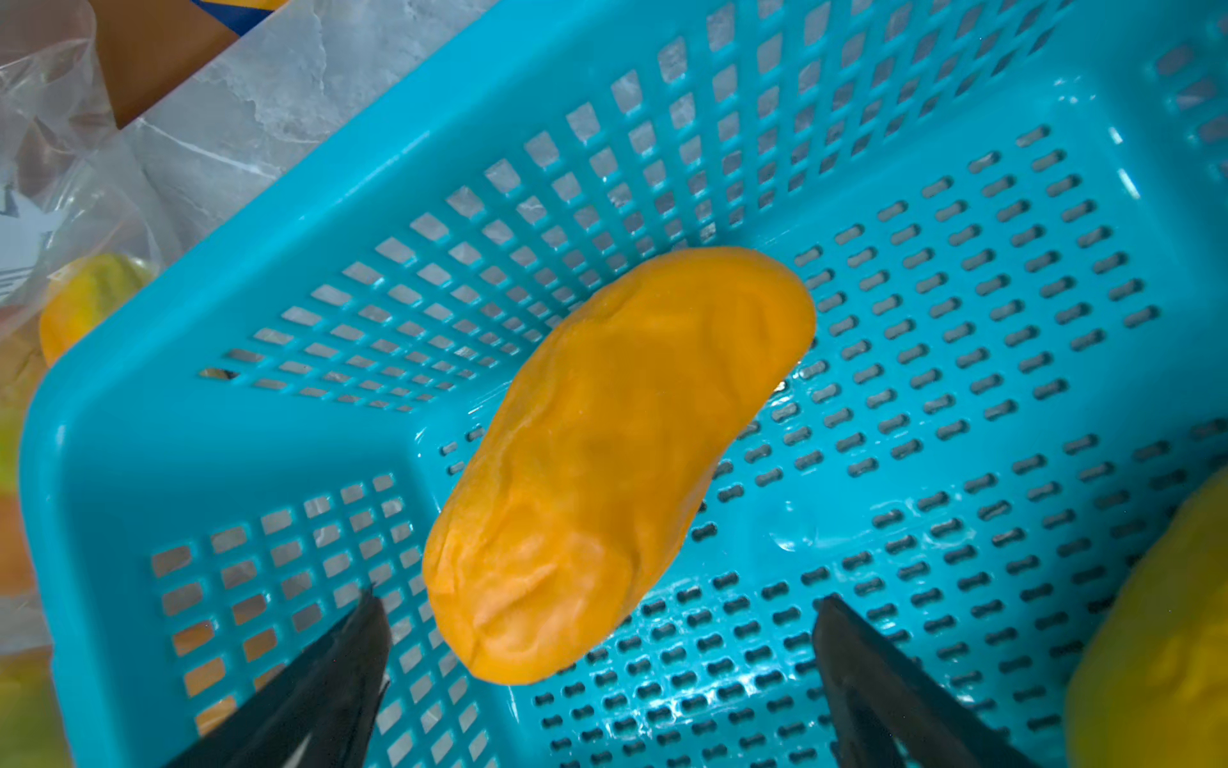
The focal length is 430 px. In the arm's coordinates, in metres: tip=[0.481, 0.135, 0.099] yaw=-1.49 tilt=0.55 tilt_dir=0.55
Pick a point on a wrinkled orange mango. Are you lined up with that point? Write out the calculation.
Wrinkled orange mango: at (616, 464)
Where the gripper would land: (627, 574)
Error right in the picture ≈ -0.003 m
Error up in the picture ≈ 0.028 m
Picture right, in the arm's axes = (cos(yaw), sin(yaw)) = (cos(-1.49), sin(-1.49)) = (0.081, -0.997)
Picture up, in the arm's axes = (-sin(yaw), cos(yaw)) = (0.997, 0.081)
Move = error right · picture right + error up · picture up = -0.003 · (0.081, -0.997) + 0.028 · (0.997, 0.081) = (0.028, 0.005) m
New position = tip + move = (0.481, 0.135) + (0.028, 0.005) = (0.509, 0.140) m
Length of the move = √(0.028² + 0.005²) = 0.028 m
Lined up (within 0.02 m)? 0.028 ≥ 0.02, so no
